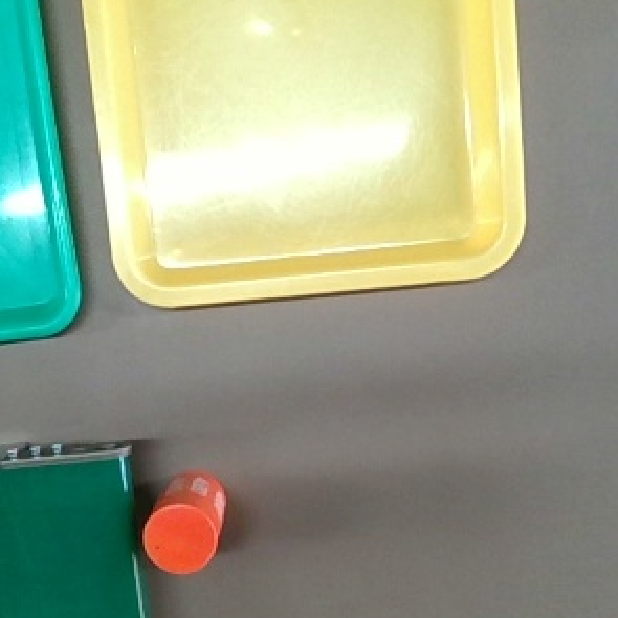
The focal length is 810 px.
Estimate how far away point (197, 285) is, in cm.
54.0
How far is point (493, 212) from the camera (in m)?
0.527
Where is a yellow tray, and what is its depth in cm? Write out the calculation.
Position in the image: (304, 28)
Endpoints: (95, 90), (516, 66)
Size in the image = √((516 - 95)² + (90 - 66)²) = 422 px
True size ≈ 26.4 cm
Distance = focal length · true size / size in the image = 810 · 26.4 / 422 = 50.7 cm
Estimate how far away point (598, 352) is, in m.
0.545
